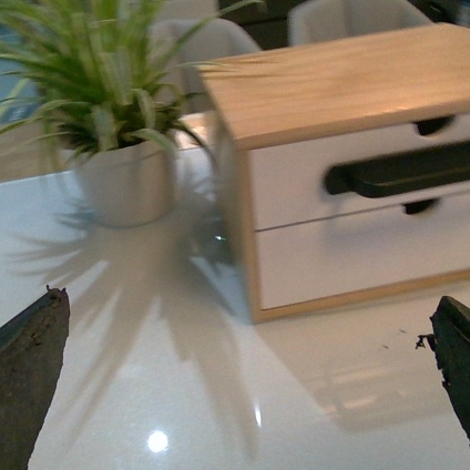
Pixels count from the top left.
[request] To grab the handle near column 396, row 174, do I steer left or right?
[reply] Right
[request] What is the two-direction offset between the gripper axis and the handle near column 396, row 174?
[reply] Right 14.6 cm, then down 8.2 cm
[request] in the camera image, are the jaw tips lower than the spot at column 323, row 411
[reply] No
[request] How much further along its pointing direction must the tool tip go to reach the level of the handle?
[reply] 25.0 cm
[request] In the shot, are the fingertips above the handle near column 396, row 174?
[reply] No
